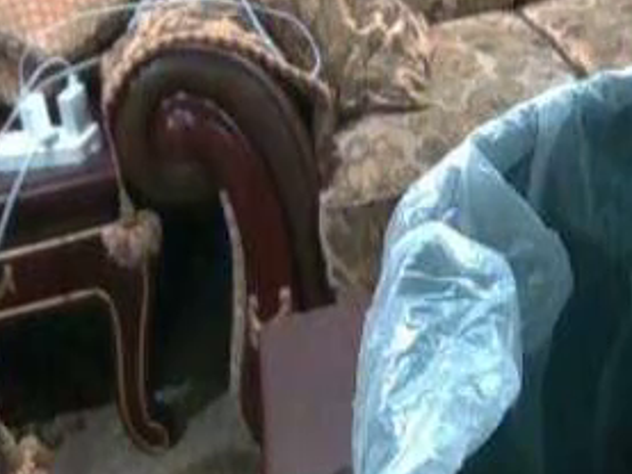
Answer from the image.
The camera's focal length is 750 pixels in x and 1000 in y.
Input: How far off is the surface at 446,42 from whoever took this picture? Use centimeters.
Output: 158.6 centimeters.
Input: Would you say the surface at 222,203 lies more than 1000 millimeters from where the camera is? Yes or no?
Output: Yes.
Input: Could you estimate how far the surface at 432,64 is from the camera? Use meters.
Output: 1.495 meters.
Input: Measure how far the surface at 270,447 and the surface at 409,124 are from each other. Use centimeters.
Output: 70.0 centimeters.
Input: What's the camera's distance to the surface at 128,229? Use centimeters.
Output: 125.4 centimeters.
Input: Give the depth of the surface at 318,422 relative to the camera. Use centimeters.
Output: 72.7 centimeters.
